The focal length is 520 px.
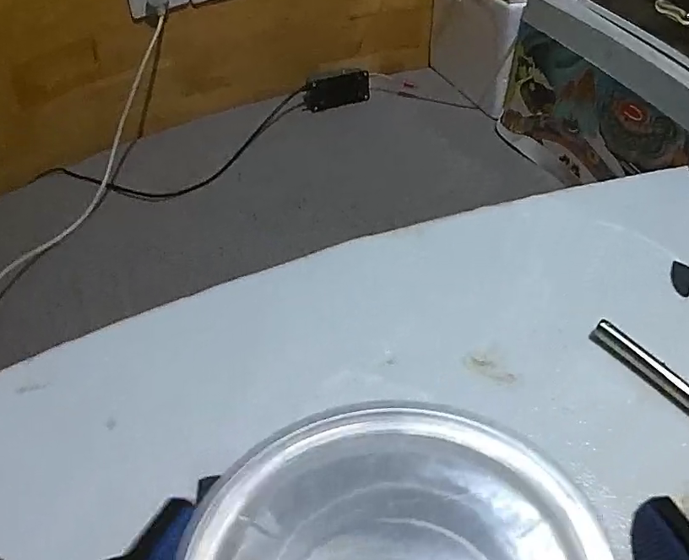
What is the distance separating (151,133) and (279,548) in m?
0.777

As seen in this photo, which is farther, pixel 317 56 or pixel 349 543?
pixel 317 56

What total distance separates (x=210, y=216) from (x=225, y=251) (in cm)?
6.8

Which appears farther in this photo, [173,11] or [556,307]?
[173,11]

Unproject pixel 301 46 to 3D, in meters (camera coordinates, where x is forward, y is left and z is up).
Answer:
(0.746, 0.074, 0.362)

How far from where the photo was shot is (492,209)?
0.278m

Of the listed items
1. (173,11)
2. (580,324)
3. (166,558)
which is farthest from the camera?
(173,11)

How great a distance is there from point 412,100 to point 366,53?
0.394 ft

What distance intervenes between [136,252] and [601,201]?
0.484m

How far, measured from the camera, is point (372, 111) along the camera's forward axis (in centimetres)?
73.6

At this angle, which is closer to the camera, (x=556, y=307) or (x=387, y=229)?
(x=556, y=307)

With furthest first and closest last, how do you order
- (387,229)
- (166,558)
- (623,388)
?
(387,229) > (623,388) > (166,558)

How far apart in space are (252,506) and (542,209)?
0.803 ft

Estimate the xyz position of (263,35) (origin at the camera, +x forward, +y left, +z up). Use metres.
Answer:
(0.714, 0.129, 0.368)

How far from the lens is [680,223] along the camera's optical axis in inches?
10.67

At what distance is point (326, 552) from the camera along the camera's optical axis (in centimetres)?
8.7

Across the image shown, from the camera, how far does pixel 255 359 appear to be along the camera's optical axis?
219 mm

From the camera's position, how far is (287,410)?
202mm

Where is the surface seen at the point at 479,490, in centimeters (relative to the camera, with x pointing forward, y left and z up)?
(8.9, -2.5, -3.9)

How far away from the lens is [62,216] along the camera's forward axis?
2.071ft

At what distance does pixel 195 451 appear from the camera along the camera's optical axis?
191 mm

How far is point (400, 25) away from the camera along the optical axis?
2.530ft

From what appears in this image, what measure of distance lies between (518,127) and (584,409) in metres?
0.571
